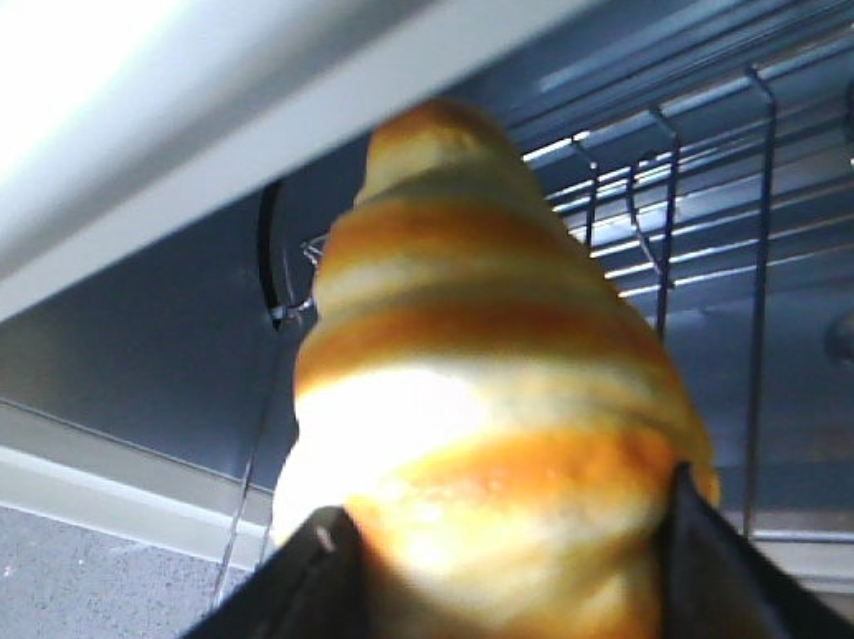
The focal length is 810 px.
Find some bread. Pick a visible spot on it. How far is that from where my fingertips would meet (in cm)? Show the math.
Where the fingertips would meet: at (512, 562), depth ≈ 11.7 cm
Bread: at (499, 423), depth ≈ 9.9 cm
Ahead = object depth - fingertip depth = 9.9 - 11.7 = -1.8 cm
Right of the fingertips ≈ -0.2 cm
Down from the fingertips ≈ -2.2 cm
Total distance = √(ahead² + right² + down²) = √((-1.8)² + (-0.2)² + (-2.2)²) = 2.8 cm
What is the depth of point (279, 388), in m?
0.284
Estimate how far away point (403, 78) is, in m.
0.056
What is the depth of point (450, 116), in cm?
12.3
